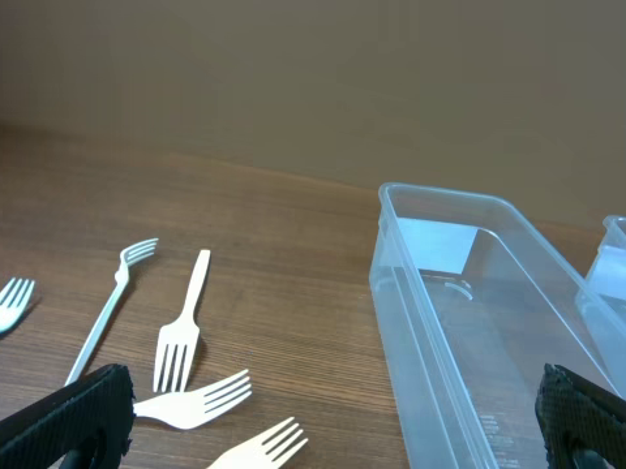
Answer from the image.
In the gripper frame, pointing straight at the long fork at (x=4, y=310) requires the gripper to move down.
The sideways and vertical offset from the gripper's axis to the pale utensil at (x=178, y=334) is 11.9 centimeters left and 13.3 centimeters down.
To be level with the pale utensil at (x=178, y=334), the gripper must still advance 18.0 centimeters.
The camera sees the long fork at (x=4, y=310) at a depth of 31.0 centimeters.
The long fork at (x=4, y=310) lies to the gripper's left.
